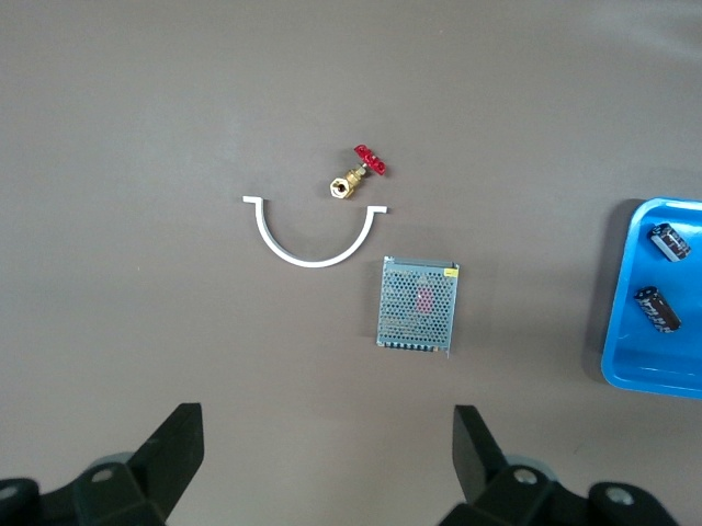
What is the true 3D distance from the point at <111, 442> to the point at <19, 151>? 45.7 centimeters.
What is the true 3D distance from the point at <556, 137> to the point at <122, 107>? 60.6 centimeters.
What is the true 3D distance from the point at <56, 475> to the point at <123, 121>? 56.4 centimeters.
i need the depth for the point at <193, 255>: 61.8 centimeters.
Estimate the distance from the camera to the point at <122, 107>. 59.6 centimeters.
